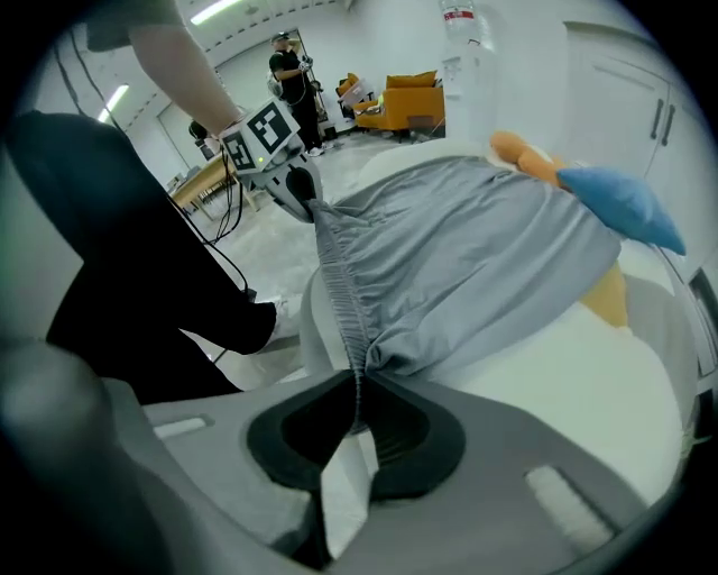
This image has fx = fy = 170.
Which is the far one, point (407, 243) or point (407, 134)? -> point (407, 134)
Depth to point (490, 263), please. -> 14.6 cm
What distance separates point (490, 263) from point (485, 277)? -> 2.0 cm
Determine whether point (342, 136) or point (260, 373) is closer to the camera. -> point (260, 373)
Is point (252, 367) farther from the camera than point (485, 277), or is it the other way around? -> point (252, 367)
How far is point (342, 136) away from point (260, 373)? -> 368.2 cm
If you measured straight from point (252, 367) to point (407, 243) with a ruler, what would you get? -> 49.7 cm
